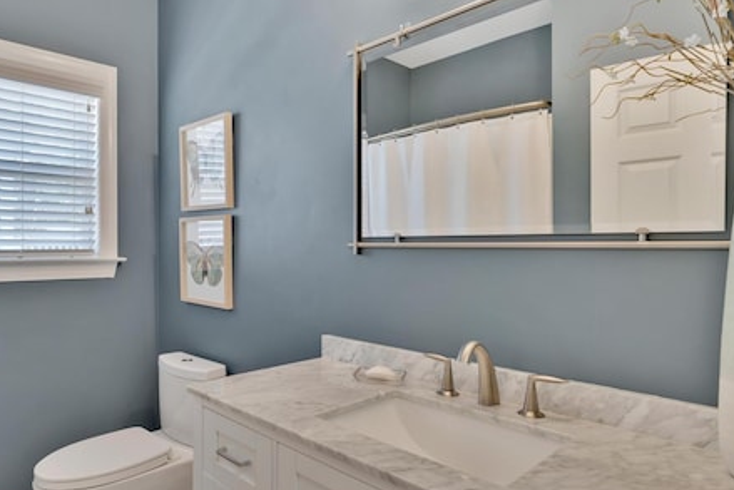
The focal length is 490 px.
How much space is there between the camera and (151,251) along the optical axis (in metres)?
2.47

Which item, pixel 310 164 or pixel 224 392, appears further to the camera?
pixel 310 164

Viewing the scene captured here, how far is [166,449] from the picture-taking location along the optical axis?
1.80 m

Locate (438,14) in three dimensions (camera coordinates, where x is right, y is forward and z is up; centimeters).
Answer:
(20, 143, 66)

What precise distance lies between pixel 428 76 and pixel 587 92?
0.45m

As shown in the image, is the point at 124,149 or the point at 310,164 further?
the point at 124,149

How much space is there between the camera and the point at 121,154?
2.36 m

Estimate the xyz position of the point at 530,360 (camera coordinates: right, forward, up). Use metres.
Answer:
(0.39, 1.25, -0.28)

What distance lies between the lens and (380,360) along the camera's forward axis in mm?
1500

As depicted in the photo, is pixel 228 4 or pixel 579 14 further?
pixel 228 4

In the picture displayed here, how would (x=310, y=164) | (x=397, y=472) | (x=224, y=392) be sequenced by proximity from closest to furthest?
(x=397, y=472)
(x=224, y=392)
(x=310, y=164)

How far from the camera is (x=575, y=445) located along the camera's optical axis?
988 millimetres

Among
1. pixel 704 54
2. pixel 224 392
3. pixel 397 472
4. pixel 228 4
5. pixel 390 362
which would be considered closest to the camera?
pixel 397 472

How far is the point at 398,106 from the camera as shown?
1.51 meters

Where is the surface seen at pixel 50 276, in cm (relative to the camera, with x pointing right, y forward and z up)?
(-146, 206, -15)

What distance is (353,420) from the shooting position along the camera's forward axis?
118 cm

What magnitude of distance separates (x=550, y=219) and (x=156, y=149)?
2.07 metres

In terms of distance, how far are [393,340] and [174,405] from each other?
118 centimetres

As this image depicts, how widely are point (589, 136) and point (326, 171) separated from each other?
0.84m

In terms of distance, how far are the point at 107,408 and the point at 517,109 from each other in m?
2.25

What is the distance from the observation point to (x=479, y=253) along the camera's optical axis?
4.41 feet

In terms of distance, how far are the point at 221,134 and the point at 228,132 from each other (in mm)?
58

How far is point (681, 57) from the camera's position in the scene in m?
1.06
